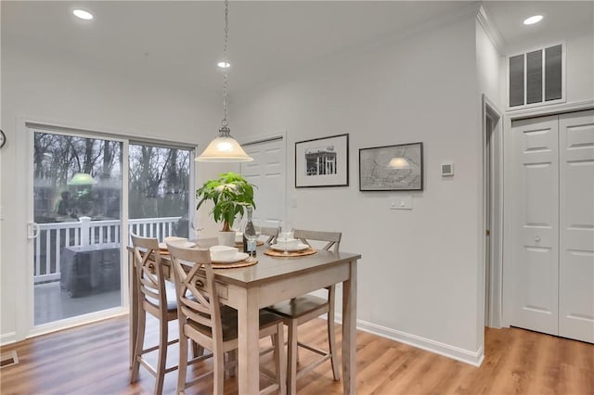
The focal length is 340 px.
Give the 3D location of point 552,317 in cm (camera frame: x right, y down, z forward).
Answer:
(231, 109, 305)

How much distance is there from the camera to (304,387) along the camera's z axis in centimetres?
226

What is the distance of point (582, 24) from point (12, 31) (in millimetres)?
4725

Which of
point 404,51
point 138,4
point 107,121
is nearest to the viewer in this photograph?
point 138,4

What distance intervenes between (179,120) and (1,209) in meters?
1.98

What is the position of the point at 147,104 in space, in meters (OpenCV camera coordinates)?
(-1.73, -1.07, 3.89)

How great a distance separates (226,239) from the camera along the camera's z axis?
2.28 meters

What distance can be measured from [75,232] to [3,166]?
86cm

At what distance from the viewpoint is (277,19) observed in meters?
2.71

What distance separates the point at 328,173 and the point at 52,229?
2787 mm

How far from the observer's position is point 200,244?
7.48 ft

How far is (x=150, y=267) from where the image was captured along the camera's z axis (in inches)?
92.0

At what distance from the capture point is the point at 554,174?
3027 millimetres

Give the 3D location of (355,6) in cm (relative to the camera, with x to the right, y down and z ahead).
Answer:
(44, -144, 254)

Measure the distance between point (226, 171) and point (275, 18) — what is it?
2.39 meters

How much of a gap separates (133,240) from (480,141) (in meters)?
2.59

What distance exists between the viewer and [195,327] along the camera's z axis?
1.85 m

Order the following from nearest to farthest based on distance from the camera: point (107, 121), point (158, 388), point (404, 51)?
point (158, 388) < point (404, 51) < point (107, 121)

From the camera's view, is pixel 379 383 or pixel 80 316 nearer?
pixel 379 383

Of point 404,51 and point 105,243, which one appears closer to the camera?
point 404,51

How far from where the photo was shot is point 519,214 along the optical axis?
322 cm

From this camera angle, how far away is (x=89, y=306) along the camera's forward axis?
3.55m

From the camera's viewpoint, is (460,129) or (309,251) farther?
(460,129)
